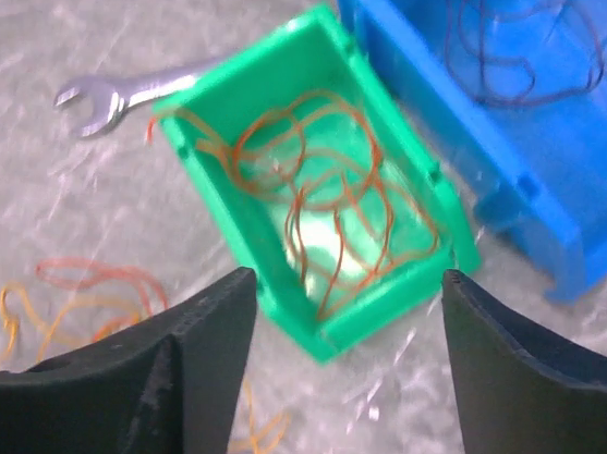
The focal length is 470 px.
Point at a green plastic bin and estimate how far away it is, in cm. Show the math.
Position in the image: (306, 58)
Edge pixels: (237, 54), (400, 315)
Span in pixels = sqrt((400 - 237)^2 + (315 - 54)^2) = 308 px
True span: about 18.4 cm
Distance from the camera = focal length * true span / span in pixels = 470 * 18.4 / 308 = 28.1 cm
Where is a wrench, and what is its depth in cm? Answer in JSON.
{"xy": [113, 95], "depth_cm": 35.3}
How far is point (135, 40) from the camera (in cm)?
36.6
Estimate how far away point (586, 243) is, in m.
0.287
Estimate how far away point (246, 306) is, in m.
0.137
